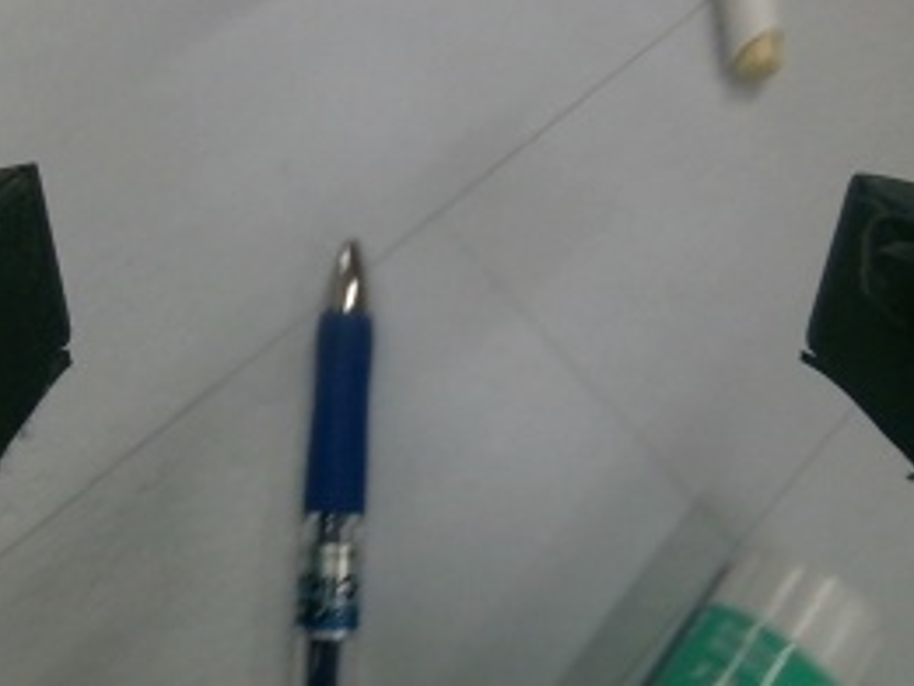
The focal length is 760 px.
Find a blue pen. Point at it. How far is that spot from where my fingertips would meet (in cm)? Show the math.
Where the fingertips would meet: at (419, 233), depth ~ 10.8 cm
Blue pen: at (341, 390), depth ~ 14.5 cm
Forward = object depth - fingertip depth = 14.5 - 10.8 = 3.7 cm
Right of the fingertips ~ -1.3 cm
Down from the fingertips ~ 2.8 cm
Straight-line distance = sqrt(forward**2 + right**2 + down**2) = sqrt(3.7**2 + (-1.3)**2 + 2.8**2) = 4.8 cm
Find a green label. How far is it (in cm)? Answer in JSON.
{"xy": [733, 652], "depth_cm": 12.7}
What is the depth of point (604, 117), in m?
0.18
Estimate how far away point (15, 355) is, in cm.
7.8
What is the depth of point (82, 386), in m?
0.15
